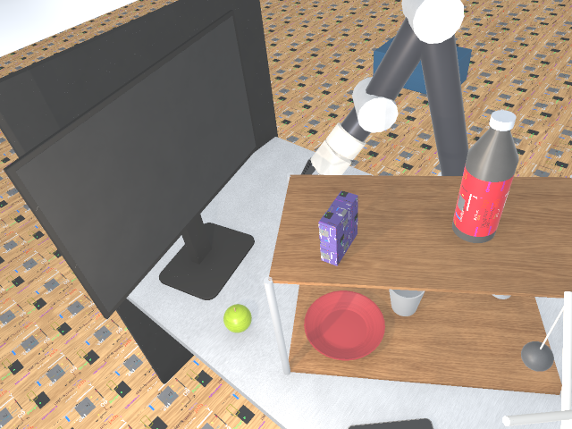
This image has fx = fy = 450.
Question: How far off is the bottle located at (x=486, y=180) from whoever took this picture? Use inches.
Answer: 24 in.

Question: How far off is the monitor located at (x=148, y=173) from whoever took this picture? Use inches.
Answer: 34 in.

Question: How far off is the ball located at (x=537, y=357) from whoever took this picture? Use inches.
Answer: 24 in.

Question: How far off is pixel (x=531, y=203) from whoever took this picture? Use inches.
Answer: 30 in.

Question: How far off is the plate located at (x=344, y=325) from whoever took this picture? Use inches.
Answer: 37 in.

